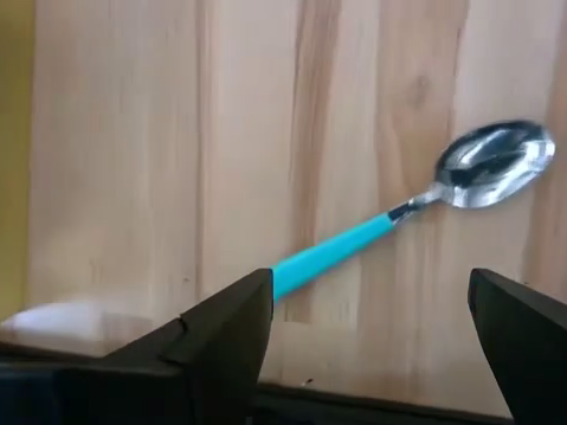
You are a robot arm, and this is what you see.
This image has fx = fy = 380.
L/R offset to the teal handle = 0.03 m left.
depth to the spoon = 0.19 m.
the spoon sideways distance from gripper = 0.07 m right.
